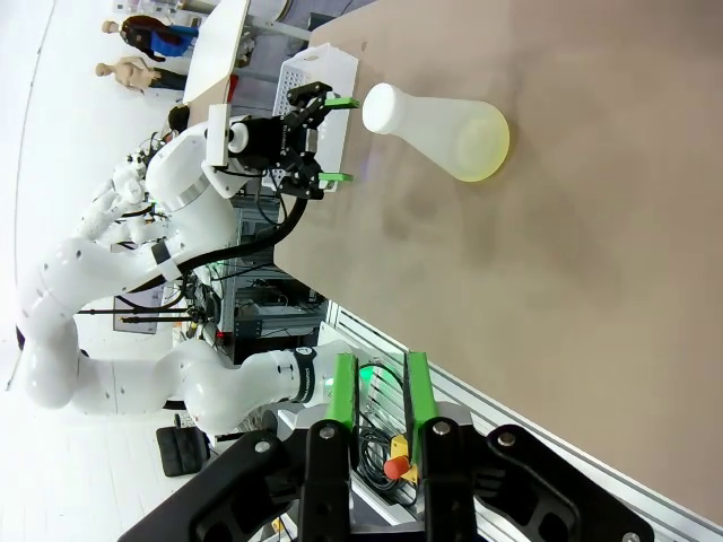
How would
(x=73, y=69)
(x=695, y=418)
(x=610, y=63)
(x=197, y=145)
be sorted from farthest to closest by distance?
(x=73, y=69) → (x=197, y=145) → (x=610, y=63) → (x=695, y=418)

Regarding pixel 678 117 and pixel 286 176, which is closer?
pixel 678 117

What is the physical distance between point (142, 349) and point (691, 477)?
4.804 m

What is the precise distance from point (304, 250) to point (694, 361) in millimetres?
723

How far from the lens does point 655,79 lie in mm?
298

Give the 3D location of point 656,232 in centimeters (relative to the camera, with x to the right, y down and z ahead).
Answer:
(27.6, -4.4, 31.5)

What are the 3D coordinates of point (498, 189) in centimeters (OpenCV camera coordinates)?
(16.4, -10.8, 47.0)

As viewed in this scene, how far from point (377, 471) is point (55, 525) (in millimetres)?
2598

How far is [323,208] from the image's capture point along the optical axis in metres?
0.791

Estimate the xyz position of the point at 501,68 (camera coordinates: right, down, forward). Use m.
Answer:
(0.176, -0.268, 0.456)

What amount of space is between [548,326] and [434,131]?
242 mm

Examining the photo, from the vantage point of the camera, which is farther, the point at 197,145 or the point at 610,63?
the point at 197,145

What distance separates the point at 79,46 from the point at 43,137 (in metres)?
1.094

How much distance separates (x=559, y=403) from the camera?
0.395 metres

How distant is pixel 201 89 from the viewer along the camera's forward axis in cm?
185.3

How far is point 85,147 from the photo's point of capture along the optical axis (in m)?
3.689

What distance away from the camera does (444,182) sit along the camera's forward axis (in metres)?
0.539

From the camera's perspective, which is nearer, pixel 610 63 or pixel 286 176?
pixel 610 63

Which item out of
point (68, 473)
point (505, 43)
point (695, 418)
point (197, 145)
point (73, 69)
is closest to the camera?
point (695, 418)

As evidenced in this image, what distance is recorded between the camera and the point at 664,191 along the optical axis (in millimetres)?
306

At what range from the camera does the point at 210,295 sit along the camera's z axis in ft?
6.170

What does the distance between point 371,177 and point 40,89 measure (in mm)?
4728

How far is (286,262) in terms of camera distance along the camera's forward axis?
3.032ft
